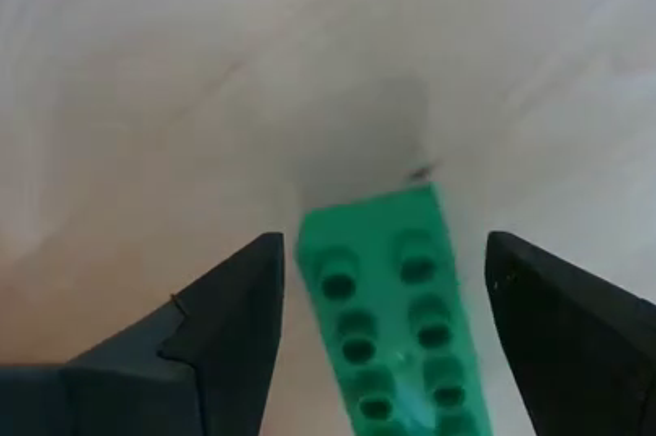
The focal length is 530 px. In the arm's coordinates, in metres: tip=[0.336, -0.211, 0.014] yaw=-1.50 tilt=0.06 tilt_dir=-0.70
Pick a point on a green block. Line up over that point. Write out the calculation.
Green block: at (393, 308)
Where the gripper would land: (357, 182)
Offset right in the picture ≈ 0.007 m
Offset up in the picture ≈ -0.024 m
Picture right, in the arm's axes = (cos(yaw), sin(yaw)) = (cos(-1.50), sin(-1.50)) = (0.071, -0.997)
Picture up, in the arm's axes = (-sin(yaw), cos(yaw)) = (0.997, 0.071)
Move = offset right × picture right + offset up × picture up = 0.007 × (0.071, -0.997) + (-0.024) × (0.997, 0.071) = (-0.023, -0.009) m
New position = tip + move = (0.336, -0.211) + (-0.023, -0.009) = (0.313, -0.220) m
Distance to move = √((-0.023)² + (-0.009)²) = 0.025 m
Lined up before moving (within 0.02 m)? 0.025 ≥ 0.02, so no
